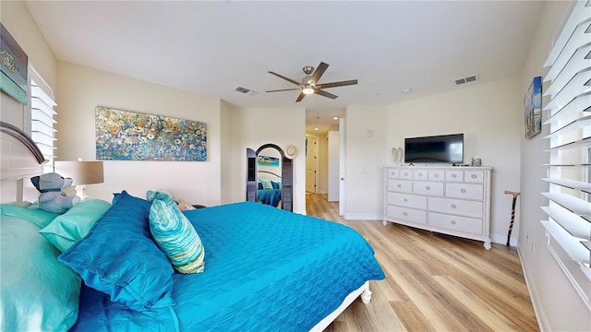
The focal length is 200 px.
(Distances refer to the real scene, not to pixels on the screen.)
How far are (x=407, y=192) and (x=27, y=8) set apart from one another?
16.1 ft

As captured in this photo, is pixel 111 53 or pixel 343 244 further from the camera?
pixel 111 53

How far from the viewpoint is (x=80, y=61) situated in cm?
249

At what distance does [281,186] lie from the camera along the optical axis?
454 cm

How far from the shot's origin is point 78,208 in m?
1.06

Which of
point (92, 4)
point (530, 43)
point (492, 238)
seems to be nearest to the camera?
point (92, 4)

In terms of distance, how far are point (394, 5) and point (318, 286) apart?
2161 millimetres

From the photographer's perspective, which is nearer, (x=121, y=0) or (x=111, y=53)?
(x=121, y=0)

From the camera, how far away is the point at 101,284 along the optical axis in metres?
0.72

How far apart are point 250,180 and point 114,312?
3732 millimetres

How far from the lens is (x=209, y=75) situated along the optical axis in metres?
2.88

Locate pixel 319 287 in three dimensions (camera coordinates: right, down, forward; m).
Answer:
(0.15, 0.77, 1.29)

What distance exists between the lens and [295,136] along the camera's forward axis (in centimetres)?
454

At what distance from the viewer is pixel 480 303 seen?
174cm

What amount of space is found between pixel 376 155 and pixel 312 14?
3.27 meters

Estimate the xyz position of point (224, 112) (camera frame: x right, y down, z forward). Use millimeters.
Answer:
(-1423, -1088, 4105)

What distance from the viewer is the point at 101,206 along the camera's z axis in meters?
1.21

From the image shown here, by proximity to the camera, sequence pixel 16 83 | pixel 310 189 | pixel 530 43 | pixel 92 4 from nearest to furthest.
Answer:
1. pixel 16 83
2. pixel 92 4
3. pixel 530 43
4. pixel 310 189

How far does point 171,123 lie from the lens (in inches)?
129

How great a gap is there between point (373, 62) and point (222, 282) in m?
2.73

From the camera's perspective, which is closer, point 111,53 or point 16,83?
point 16,83

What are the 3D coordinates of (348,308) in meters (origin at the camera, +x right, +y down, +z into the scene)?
(0.44, 1.19, 1.70)

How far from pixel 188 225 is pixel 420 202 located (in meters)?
3.55
